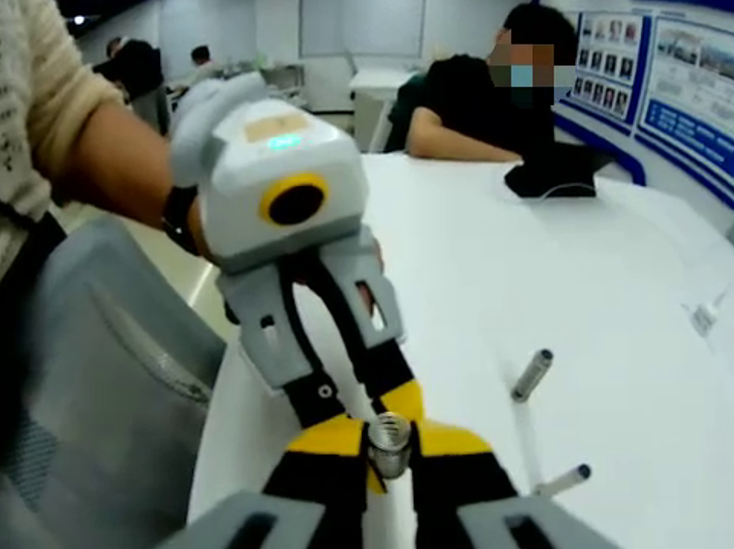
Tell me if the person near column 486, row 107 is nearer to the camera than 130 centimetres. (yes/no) yes
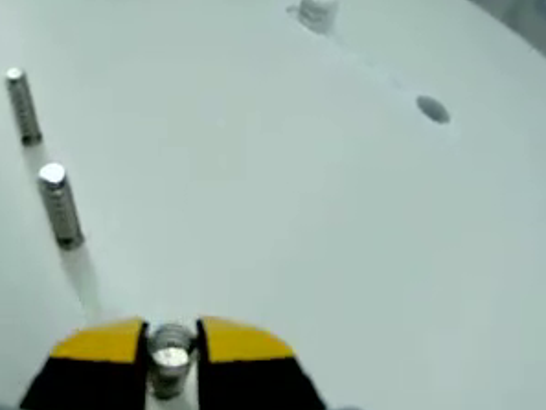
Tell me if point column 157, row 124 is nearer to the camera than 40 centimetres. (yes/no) yes
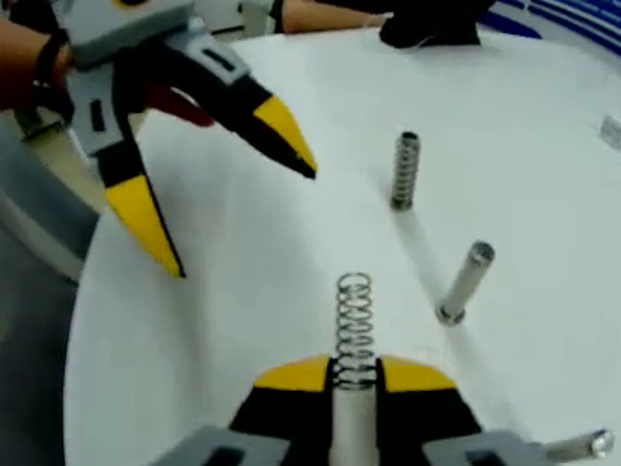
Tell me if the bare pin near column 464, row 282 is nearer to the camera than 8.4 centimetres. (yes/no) no
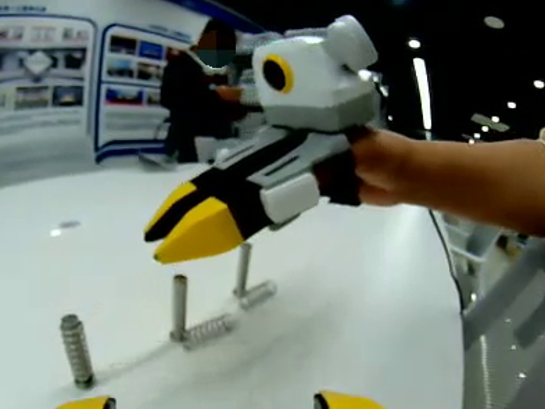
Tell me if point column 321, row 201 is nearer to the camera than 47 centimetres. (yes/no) no
